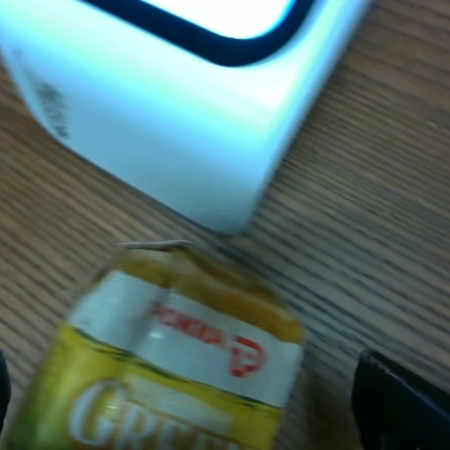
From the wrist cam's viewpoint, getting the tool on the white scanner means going up.
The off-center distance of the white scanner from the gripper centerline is 2 millimeters to the left.
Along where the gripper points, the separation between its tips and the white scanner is 29 millimeters.
